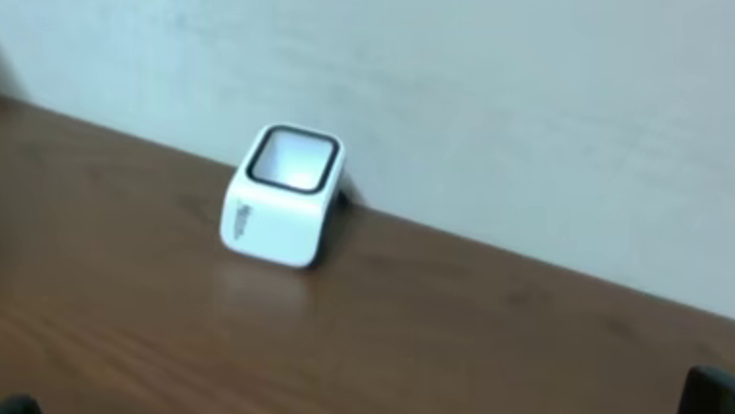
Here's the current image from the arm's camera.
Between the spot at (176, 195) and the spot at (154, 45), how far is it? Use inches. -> It comes to 7.3 inches.
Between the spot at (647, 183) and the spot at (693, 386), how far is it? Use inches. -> It comes to 21.6 inches.
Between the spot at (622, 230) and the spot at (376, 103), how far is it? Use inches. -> It comes to 10.8 inches.
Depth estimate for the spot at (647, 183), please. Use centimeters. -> Somewhere near 59.6 centimeters.
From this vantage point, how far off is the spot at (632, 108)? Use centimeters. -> About 57.7 centimeters.
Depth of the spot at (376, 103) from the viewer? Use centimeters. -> Roughly 64.4 centimeters.
